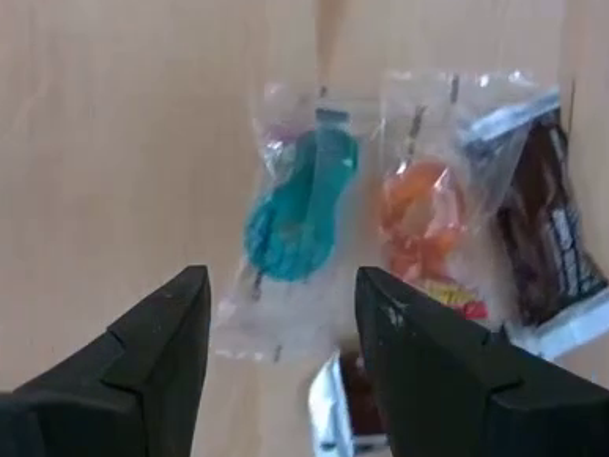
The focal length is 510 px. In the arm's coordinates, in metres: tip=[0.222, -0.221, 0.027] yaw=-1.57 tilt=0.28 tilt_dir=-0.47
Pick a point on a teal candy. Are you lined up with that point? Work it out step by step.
Teal candy: at (298, 208)
Where the gripper would land: (263, 260)
Gap right in the image ≈ 0.010 m
Gap up in the image ≈ 0.014 m
Image right, in the arm's axes = (cos(yaw), sin(yaw)) = (cos(-1.57), sin(-1.57)) = (0.001, -1.000)
Image up, in the arm's axes = (-sin(yaw), cos(yaw)) = (1.000, 0.001)
Move = gap right × image right + gap up × image up = 0.010 × (0.001, -1.000) + 0.014 × (1.000, 0.001) = (0.014, -0.010) m
Target = tip + move = (0.222, -0.221) + (0.014, -0.010) = (0.236, -0.231) m
Length of the move = √(0.014² + (-0.010)²) = 0.017 m
Lined up (within 0.02 m)? 0.017 < 0.02, so yes
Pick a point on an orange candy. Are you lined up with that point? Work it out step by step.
Orange candy: at (425, 226)
Where the gripper would land: (263, 260)
Gap right in the image ≈ 0.048 m
Gap up in the image ≈ 0.009 m
Image right, in the arm's axes = (cos(yaw), sin(yaw)) = (cos(-1.57), sin(-1.57)) = (0.001, -1.000)
Image up, in the arm's axes = (-sin(yaw), cos(yaw)) = (1.000, 0.001)
Move = gap right × image right + gap up × image up = 0.048 × (0.001, -1.000) + 0.009 × (1.000, 0.001) = (0.009, -0.048) m
Target = tip + move = (0.222, -0.221) + (0.009, -0.048) = (0.231, -0.269) m
Length of the move = √(0.009² + (-0.048)²) = 0.049 m
Lined up (within 0.02 m)? 0.049 ≥ 0.02, so no
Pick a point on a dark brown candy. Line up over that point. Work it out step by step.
Dark brown candy: at (546, 232)
Where the gripper would land: (263, 260)
Gap right in the image ≈ 0.084 m
Gap up in the image ≈ 0.006 m
Image right, in the arm's axes = (cos(yaw), sin(yaw)) = (cos(-1.57), sin(-1.57)) = (0.001, -1.000)
Image up, in the arm's axes = (-sin(yaw), cos(yaw)) = (1.000, 0.001)
Move = gap right × image right + gap up × image up = 0.084 × (0.001, -1.000) + 0.006 × (1.000, 0.001) = (0.006, -0.084) m
Target = tip + move = (0.222, -0.221) + (0.006, -0.084) = (0.228, -0.305) m
Length of the move = √(0.006² + (-0.084)²) = 0.084 m
Lined up before the move (within 0.02 m)? 0.084 ≥ 0.02, so no
